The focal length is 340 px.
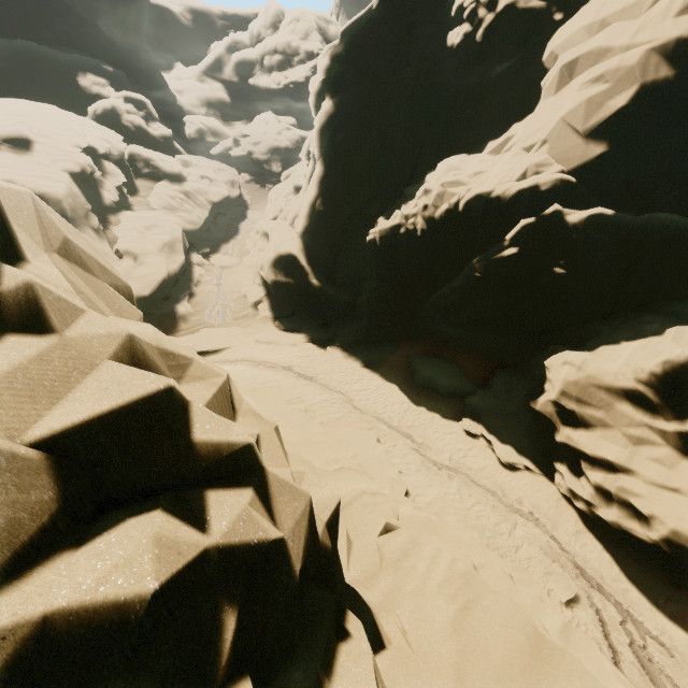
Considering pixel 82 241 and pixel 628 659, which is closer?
pixel 82 241

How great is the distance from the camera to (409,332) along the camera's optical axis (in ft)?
73.4

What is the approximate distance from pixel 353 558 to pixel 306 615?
99.3 inches

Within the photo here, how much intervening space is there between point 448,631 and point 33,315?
4358mm

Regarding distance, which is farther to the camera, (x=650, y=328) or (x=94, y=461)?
(x=650, y=328)

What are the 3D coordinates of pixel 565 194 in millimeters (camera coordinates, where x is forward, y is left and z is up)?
(13328, -8601, 5810)

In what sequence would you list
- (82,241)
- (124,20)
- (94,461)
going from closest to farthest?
(94,461) → (82,241) → (124,20)

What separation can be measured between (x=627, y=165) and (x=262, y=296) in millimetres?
23997

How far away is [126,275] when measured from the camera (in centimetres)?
2462

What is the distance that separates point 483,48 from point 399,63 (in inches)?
205

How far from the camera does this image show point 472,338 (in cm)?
1922

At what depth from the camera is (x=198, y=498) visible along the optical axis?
5.60 ft

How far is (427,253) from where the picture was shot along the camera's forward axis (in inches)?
697

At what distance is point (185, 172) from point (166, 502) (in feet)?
149

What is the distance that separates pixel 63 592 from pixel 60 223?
268 centimetres

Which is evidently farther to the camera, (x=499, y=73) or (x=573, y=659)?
(x=499, y=73)

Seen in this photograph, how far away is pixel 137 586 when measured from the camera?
1.16 m

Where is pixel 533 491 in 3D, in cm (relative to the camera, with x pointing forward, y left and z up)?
(1345, -742, -578)

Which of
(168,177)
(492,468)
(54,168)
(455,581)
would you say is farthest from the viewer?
(168,177)

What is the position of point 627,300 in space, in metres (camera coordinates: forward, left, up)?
(13.77, -11.34, 1.74)

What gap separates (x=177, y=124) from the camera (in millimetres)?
53438

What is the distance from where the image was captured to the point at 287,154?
5369cm

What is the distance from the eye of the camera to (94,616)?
108 centimetres
